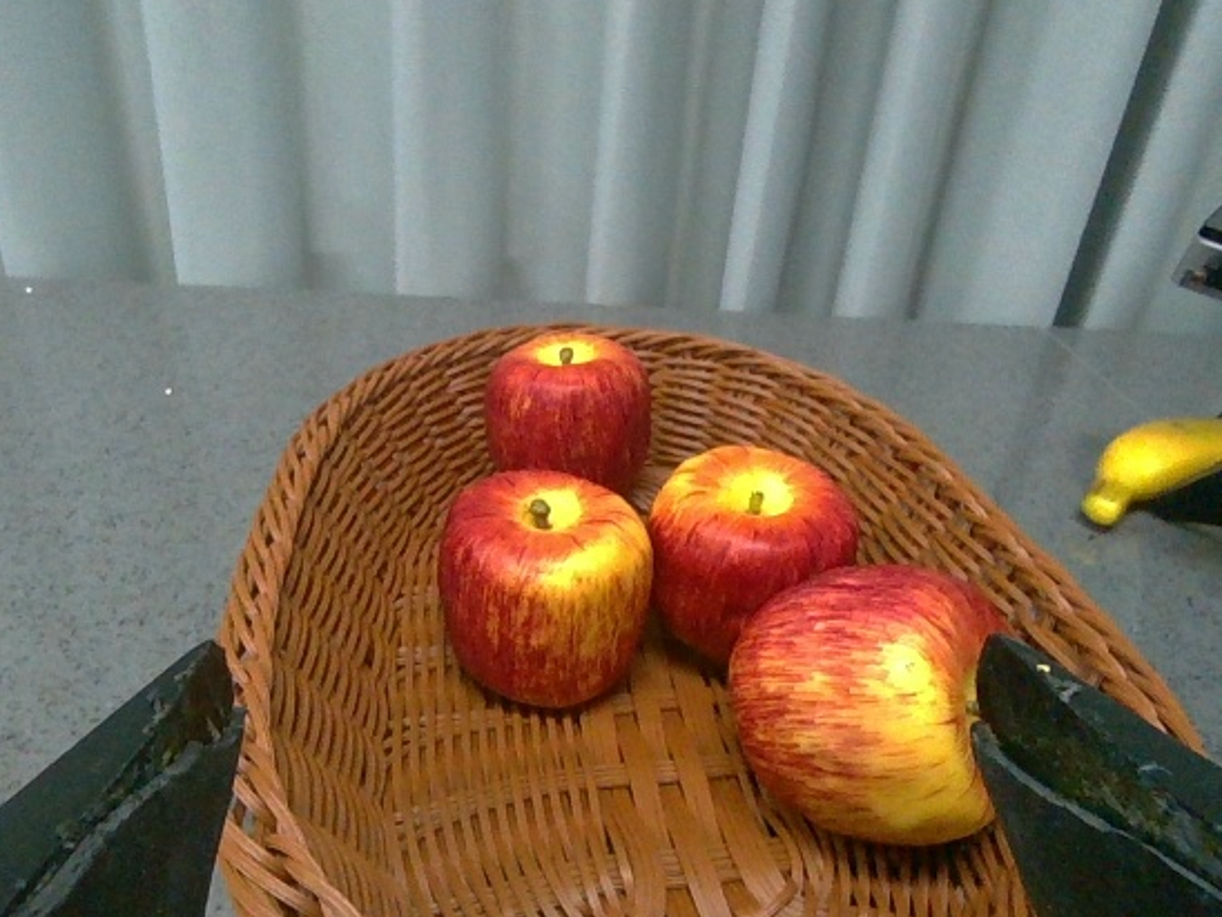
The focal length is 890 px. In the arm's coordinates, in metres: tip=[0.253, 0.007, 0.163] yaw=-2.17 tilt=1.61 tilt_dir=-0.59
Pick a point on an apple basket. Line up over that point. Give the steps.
Apple basket: at (431, 831)
Going straight down, the gripper lands: below the image
Error right in the image ≈ -0.025 m
Error up in the image ≈ 0.092 m
Image right, in the arm's axes = (cos(yaw), sin(yaw)) = (cos(-2.17), sin(-2.17)) = (-0.564, -0.826)
Image up, in the arm's axes = (-sin(yaw), cos(yaw)) = (0.826, -0.564)
Move = error right × image right + error up × image up = -0.025 × (-0.564, -0.826) + 0.092 × (0.826, -0.564) = (0.090, -0.031) m
Target = tip + move = (0.253, 0.007) + (0.090, -0.031) = (0.343, -0.024) m
Length of the move = √(0.090² + (-0.031)²) = 0.095 m
Lined up already (within 0.02 m)? 0.095 ≥ 0.02, so no
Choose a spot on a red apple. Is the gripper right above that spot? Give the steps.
Red apple: at (545, 552)
Going straight down, the gripper lands: below the image
Error right in the image ≈ 0.005 m
Error up in the image ≈ 0.142 m
Image right, in the arm's axes = (cos(yaw), sin(yaw)) = (cos(-2.17), sin(-2.17)) = (-0.564, -0.826)
Image up, in the arm's axes = (-sin(yaw), cos(yaw)) = (0.826, -0.564)
Move = error right × image right + error up × image up = 0.005 × (-0.564, -0.826) + 0.142 × (0.826, -0.564) = (0.114, -0.084) m
Target = tip + move = (0.253, 0.007) + (0.114, -0.084) = (0.367, -0.077) m
Length of the move = √(0.114² + (-0.084)²) = 0.142 m
Lined up (within 0.02 m)? 0.142 ≥ 0.02, so no
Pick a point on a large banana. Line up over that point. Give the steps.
Large banana: at (1160, 456)
Going straight down, the gripper lands: below the image
Error right in the image ≈ 0.306 m
Error up in the image ≈ 0.295 m
Image right, in the arm's axes = (cos(yaw), sin(yaw)) = (cos(-2.17), sin(-2.17)) = (-0.564, -0.826)
Image up, in the arm's axes = (-sin(yaw), cos(yaw)) = (0.826, -0.564)
Move = error right × image right + error up × image up = 0.306 × (-0.564, -0.826) + 0.295 × (0.826, -0.564) = (0.071, -0.419) m
Target = tip + move = (0.253, 0.007) + (0.071, -0.419) = (0.324, -0.412) m
Length of the move = √(0.071² + (-0.419)²) = 0.425 m
Lined up already (within 0.02 m)? 0.425 ≥ 0.02, so no
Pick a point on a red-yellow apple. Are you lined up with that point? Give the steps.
Red-yellow apple: at (852, 668)
Going straight down, the gripper lands: below the image
Error right in the image ≈ 0.077 m
Error up in the image ≈ 0.089 m
Image right, in the arm's axes = (cos(yaw), sin(yaw)) = (cos(-2.17), sin(-2.17)) = (-0.564, -0.826)
Image up, in the arm's axes = (-sin(yaw), cos(yaw)) = (0.826, -0.564)
Move = error right × image right + error up × image up = 0.077 × (-0.564, -0.826) + 0.089 × (0.826, -0.564) = (0.030, -0.114) m
Target = tip + move = (0.253, 0.007) + (0.030, -0.114) = (0.283, -0.107) m
Length of the move = √(0.030² + (-0.114)²) = 0.118 m
Lined up (within 0.02 m)? 0.118 ≥ 0.02, so no
